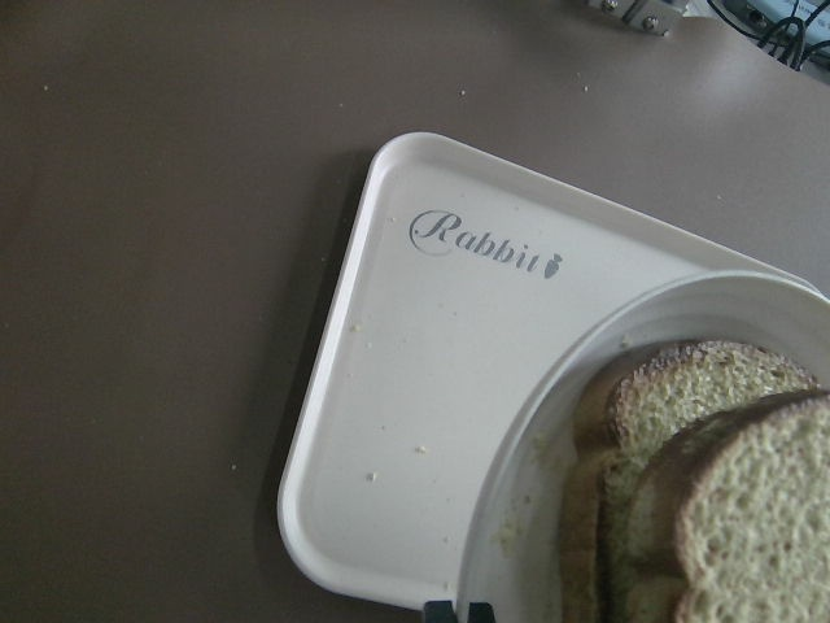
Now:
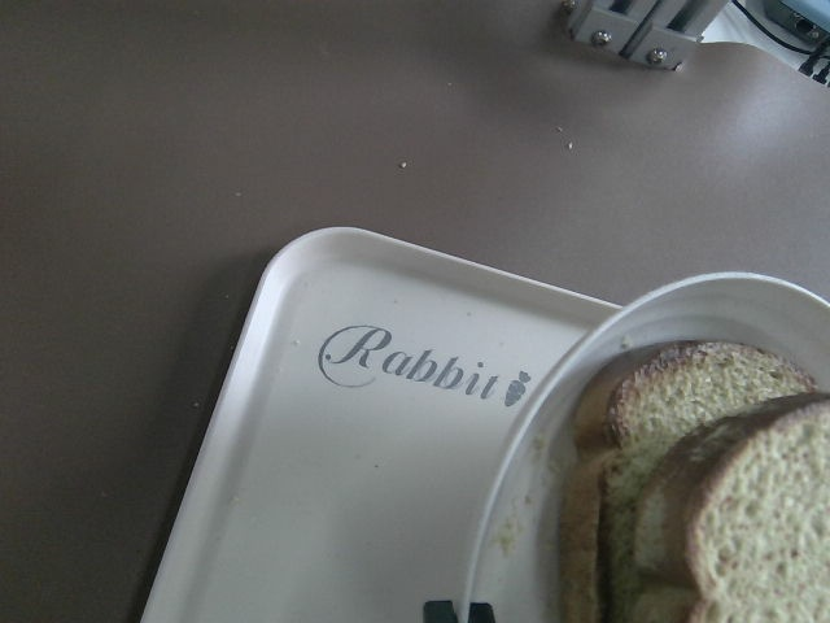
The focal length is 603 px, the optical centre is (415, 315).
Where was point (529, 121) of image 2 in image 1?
[556, 66]
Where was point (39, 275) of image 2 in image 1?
[196, 154]
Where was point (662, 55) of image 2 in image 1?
[654, 22]
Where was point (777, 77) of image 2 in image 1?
[739, 47]
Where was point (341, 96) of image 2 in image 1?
[413, 34]
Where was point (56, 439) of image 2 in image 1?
[221, 276]
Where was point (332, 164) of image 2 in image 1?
[409, 87]
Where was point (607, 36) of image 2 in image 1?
[614, 4]
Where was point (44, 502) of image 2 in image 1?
[217, 321]
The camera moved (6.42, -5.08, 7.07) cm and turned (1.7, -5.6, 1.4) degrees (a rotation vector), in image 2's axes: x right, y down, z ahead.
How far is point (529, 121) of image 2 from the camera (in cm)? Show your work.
Match in image 1: (556, 66)
Lens distortion: small
Without the rotation = (556, 66) rotated by (-1.7, 5.6, -1.4) degrees = (612, 76)
Shift in x = 612 - 529 = 83 px
Pixels from centre = 612 - 415 = 197 px
Depth = (focal length * move right - pixels from centre * move ahead) / shift = (603 * 6.42 - 197 * 7.07) / 83 = (3871.26 - 1392.79) / 83 = 2478.47 / 83 = 29.9 cm
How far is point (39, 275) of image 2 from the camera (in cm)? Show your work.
Match in image 1: (196, 154)
Lens distortion: small
Without the rotation = (196, 154) rotated by (-1.7, 5.6, -1.4) degrees = (258, 182)
Shift in x = 258 - 39 = 219 px
Pixels from centre = 258 - 415 = -157 px
Depth = (focal length * move right - pixels from centre * move ahead) / shift = (603 * 6.42 - (-157) * 7.07) / 219 = (3871.26 - (-1109.99)) / 219 = 4981.25 / 219 = 22.7 cm
